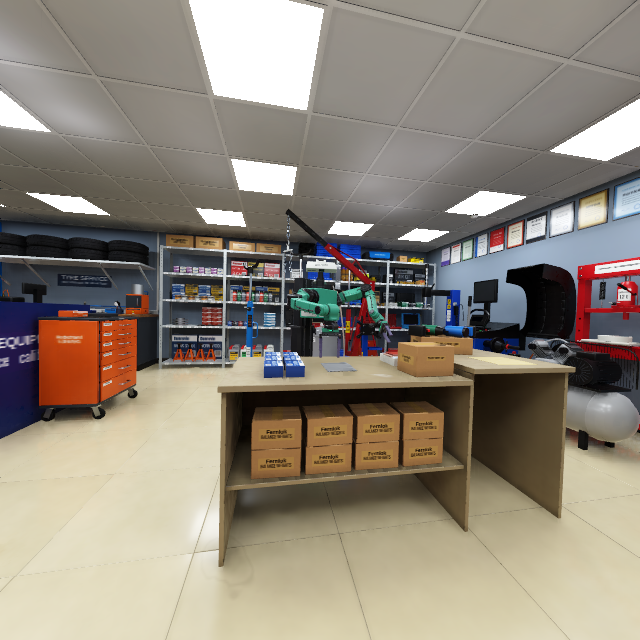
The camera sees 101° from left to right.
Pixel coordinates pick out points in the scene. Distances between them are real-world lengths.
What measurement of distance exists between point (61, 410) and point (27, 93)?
248.7 cm

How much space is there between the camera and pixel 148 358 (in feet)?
14.228

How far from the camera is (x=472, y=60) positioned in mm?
1383

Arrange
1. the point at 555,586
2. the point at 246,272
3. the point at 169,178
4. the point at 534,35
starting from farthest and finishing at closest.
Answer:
the point at 246,272, the point at 169,178, the point at 534,35, the point at 555,586

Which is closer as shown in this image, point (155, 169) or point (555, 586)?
point (555, 586)

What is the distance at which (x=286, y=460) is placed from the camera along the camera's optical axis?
1066 millimetres

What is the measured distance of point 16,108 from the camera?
1.794m

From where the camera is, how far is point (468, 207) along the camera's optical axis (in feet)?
10.555

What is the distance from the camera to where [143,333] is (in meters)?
4.149

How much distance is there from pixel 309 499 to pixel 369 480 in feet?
1.264

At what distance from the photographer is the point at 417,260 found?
5.055 m

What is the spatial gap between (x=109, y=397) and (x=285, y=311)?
306.9 cm

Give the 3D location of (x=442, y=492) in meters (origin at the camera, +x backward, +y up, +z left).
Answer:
(-1.336, -0.886, -0.629)

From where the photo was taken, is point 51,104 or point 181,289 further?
point 181,289

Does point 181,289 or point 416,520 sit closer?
point 416,520

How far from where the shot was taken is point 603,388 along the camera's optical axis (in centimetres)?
192.5

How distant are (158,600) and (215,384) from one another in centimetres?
270.0

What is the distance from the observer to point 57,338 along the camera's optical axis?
216.0 centimetres

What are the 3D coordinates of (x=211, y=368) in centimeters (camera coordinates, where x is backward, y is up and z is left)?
(-438.0, -81.6, 182.6)

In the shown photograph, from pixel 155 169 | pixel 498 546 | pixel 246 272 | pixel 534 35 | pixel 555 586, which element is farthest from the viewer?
pixel 246 272

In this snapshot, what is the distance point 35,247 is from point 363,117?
4918 mm

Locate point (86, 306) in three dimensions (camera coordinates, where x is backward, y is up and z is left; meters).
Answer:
(-2.735, 0.142, 2.454)

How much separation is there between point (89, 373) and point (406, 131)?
3.204 meters
